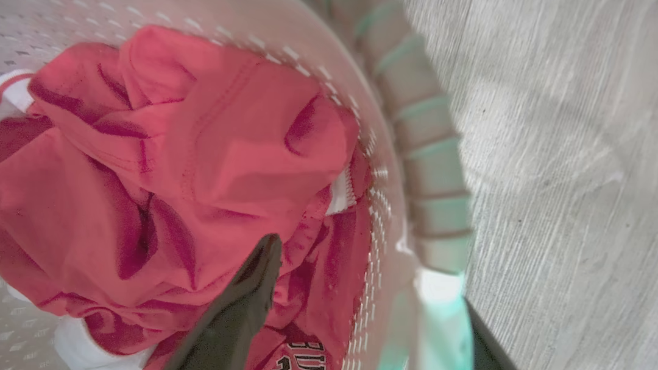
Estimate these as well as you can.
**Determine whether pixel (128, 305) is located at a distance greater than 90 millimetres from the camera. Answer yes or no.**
Yes.

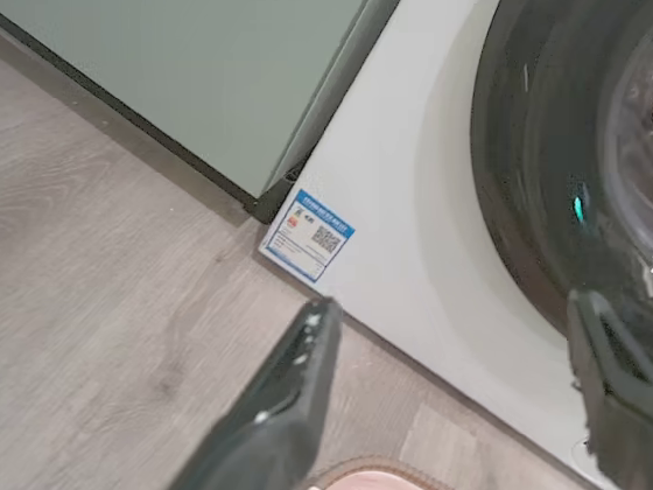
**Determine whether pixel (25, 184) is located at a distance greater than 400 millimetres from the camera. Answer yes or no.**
Yes.

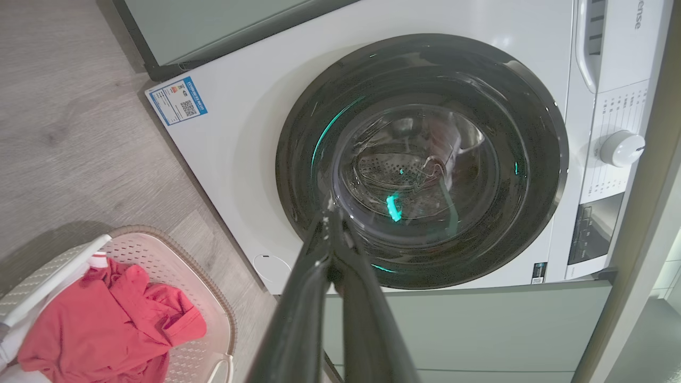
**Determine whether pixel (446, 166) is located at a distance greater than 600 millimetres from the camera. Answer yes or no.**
No.

